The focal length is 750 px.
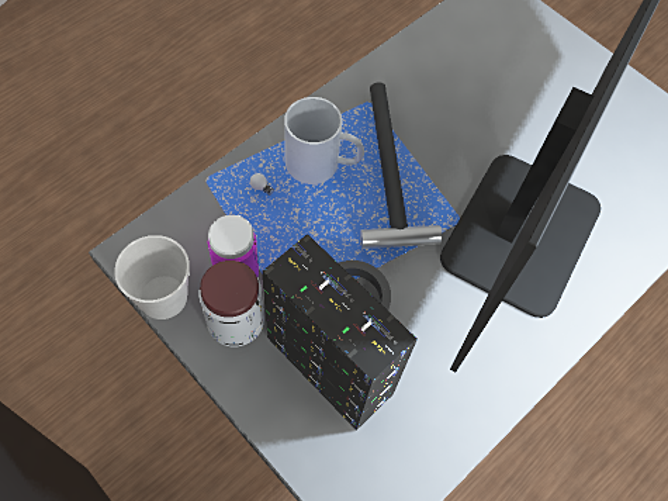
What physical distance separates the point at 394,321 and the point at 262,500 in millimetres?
1036

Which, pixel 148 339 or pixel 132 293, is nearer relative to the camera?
pixel 132 293

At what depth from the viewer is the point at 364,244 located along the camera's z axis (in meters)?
1.032

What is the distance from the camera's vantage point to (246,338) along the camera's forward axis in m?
0.958

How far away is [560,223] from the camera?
3.527 feet

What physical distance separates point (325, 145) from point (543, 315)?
0.370m

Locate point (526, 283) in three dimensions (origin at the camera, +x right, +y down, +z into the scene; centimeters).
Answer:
(26.2, 4.5, 103.0)

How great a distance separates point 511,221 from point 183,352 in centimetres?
46.8

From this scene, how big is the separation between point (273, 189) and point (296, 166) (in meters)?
0.045

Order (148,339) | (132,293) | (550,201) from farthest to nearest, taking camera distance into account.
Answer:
1. (148,339)
2. (132,293)
3. (550,201)

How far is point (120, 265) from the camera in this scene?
929 millimetres

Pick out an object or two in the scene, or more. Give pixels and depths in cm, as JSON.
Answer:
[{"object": "box", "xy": [334, 331], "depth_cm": 77.2}, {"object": "jar", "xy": [232, 303], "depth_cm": 88.2}, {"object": "mug", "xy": [315, 127], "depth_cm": 109.5}, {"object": "hammer", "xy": [393, 187], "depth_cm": 106.8}]

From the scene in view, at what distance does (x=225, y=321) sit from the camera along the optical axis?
0.892 metres

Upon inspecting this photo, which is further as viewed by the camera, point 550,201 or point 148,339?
point 148,339

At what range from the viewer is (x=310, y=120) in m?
1.079

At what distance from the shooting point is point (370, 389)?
776 mm

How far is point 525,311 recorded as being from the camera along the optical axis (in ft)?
3.337

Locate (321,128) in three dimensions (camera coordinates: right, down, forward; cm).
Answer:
(-1.9, -17.8, 109.4)
